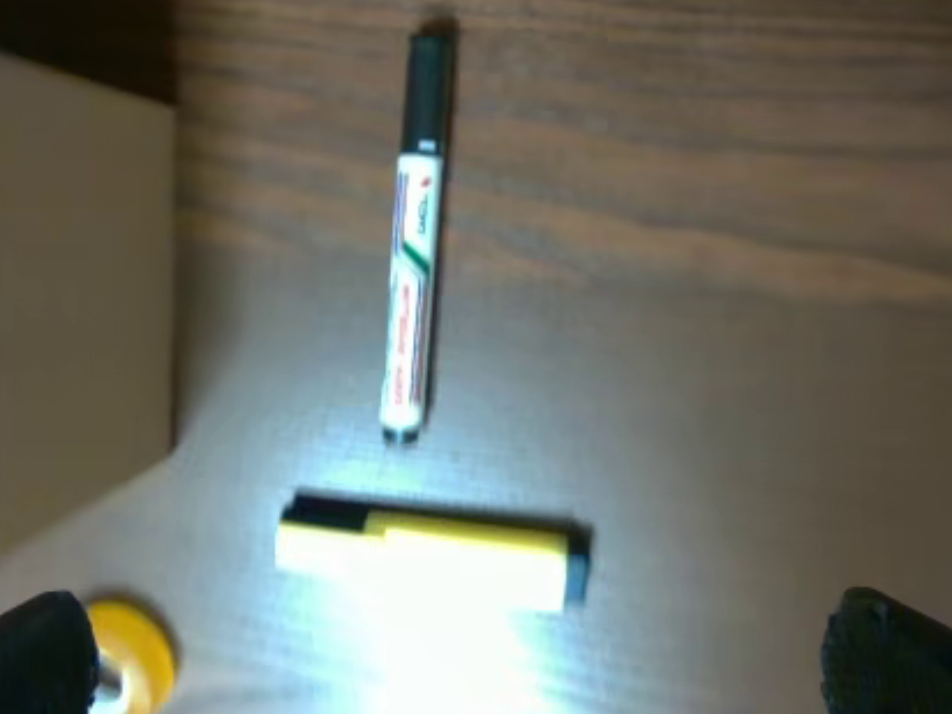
Which way, right or left in the image, would the yellow highlighter at (502, 562) be shoved if the tape roll at (132, 643) were pushed straight into it?
A) right
B) left
A)

If the tape roll at (132, 643) were nudged slightly to the right from the camera's view, would the tape roll at (132, 643) and the yellow highlighter at (502, 562) end up further apart or closer together?
A) further apart
B) closer together
B)

